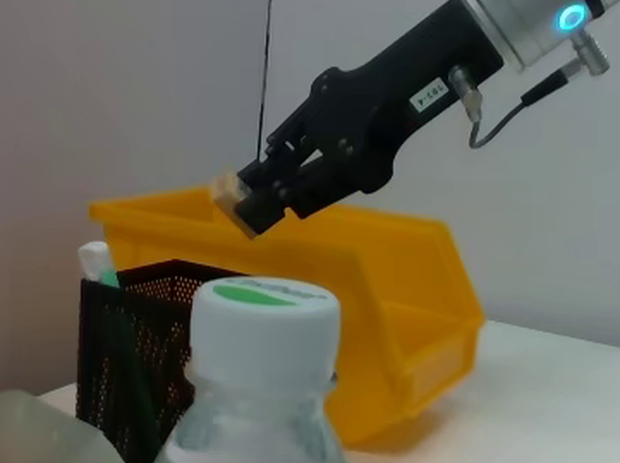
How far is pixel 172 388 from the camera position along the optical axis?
47.9 cm

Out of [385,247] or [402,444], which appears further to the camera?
[385,247]

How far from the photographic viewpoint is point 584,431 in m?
0.656

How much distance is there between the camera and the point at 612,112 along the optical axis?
875mm

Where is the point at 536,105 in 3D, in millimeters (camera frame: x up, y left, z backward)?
(109, -196, -897)

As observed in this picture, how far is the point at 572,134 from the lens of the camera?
88.9 centimetres

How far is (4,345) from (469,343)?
301 mm

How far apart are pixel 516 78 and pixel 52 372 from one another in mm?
456

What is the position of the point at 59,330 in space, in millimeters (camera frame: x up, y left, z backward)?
(-69, 174, -743)

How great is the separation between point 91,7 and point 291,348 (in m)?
0.559

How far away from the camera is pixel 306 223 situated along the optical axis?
0.714 m

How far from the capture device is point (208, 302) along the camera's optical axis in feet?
0.700

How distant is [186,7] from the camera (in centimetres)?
82.9

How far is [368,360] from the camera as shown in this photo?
1.870ft

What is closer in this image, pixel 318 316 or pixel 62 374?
pixel 318 316

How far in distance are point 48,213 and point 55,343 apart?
94mm

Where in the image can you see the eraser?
(236, 191)

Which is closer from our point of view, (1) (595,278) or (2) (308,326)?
(2) (308,326)
